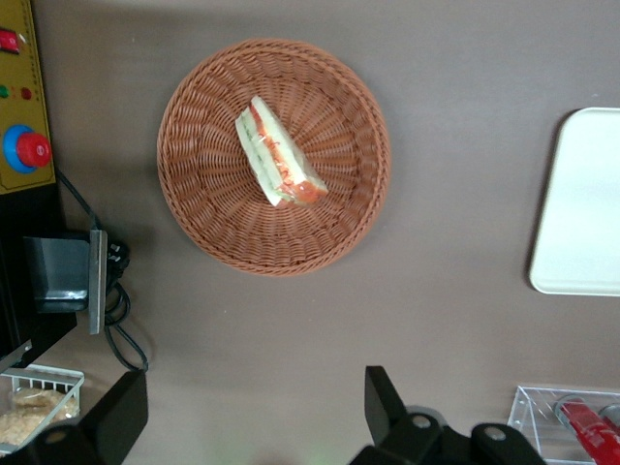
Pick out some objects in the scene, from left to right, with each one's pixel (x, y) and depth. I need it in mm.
- yellow black control box: [26, 162], 448 mm
- packaged bread: [31, 406], 617 mm
- white plastic basket: [69, 383], 621 mm
- brown wicker basket: [209, 187], 524 mm
- wrapped sandwich: [282, 170], 406 mm
- clear plastic bin: [533, 415], 640 mm
- white tray: [576, 251], 550 mm
- red can: [601, 441], 542 mm

